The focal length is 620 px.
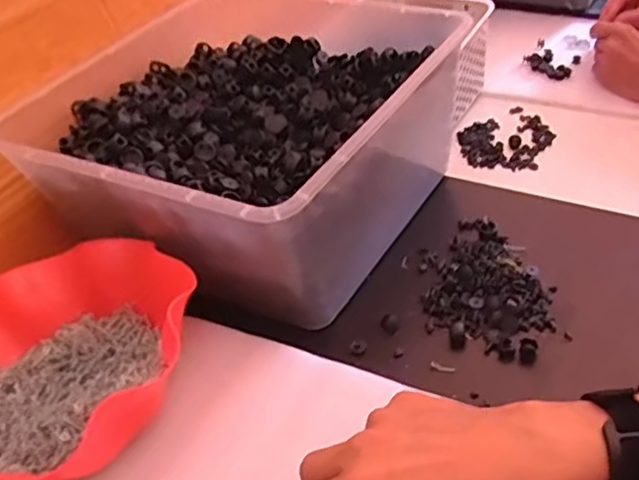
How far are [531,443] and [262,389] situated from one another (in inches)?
9.07

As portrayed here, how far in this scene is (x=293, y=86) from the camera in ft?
2.100

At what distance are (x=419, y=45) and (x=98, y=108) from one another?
293 mm

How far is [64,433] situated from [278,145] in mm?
289

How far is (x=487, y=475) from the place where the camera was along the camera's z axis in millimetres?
293

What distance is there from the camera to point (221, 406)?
0.472 m

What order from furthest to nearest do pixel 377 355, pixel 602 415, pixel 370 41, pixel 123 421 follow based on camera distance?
1. pixel 370 41
2. pixel 377 355
3. pixel 123 421
4. pixel 602 415

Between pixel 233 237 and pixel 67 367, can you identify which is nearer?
pixel 233 237

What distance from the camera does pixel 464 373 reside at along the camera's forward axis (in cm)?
44.5

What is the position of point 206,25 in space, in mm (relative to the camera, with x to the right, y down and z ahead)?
(-110, -219, 735)

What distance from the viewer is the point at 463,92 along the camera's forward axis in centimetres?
90.6

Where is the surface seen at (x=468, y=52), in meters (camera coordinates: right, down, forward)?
(0.208, -0.253, 0.876)

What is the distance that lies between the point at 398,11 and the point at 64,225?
0.354 meters

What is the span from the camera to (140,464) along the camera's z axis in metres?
0.451

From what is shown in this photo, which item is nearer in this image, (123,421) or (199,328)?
(123,421)

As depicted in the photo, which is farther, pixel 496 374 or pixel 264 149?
pixel 264 149

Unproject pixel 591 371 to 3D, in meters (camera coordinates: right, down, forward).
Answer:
(0.198, 0.094, 0.420)

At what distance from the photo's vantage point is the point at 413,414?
0.329m

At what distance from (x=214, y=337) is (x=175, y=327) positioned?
0.261 feet

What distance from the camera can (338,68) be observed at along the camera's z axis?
64.6 centimetres

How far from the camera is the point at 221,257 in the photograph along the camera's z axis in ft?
1.627

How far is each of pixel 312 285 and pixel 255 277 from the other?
0.156ft

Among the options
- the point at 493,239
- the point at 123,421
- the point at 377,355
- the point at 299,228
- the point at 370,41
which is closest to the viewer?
the point at 123,421
